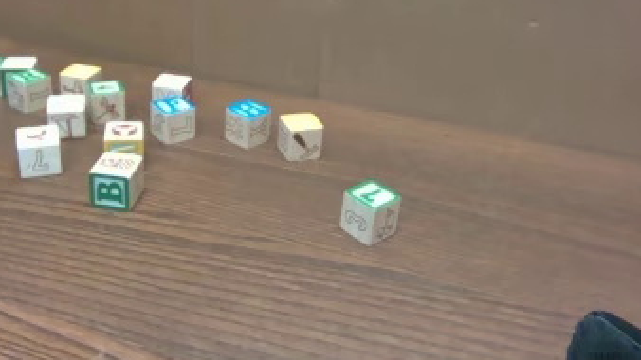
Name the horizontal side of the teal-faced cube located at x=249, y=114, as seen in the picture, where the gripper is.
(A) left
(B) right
(B) right
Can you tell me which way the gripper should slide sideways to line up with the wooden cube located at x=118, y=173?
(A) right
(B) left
(B) left
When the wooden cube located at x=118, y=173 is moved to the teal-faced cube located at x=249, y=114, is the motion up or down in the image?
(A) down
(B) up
(B) up
